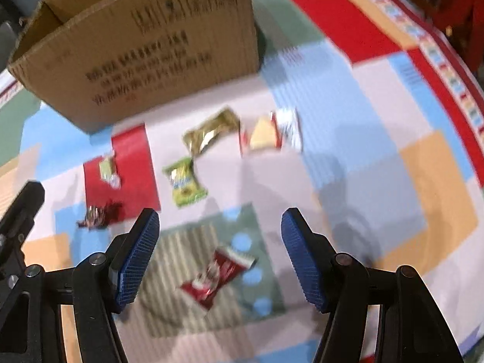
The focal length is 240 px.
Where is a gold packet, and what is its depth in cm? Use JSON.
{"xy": [226, 122], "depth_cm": 24.0}
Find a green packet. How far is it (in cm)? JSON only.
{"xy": [187, 190], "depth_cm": 21.8}
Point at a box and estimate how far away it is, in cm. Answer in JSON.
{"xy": [153, 25], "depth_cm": 17.0}
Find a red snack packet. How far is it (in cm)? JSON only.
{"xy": [228, 262], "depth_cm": 18.1}
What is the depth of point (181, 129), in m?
0.256
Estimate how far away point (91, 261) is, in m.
0.072
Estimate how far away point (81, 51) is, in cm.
16.8
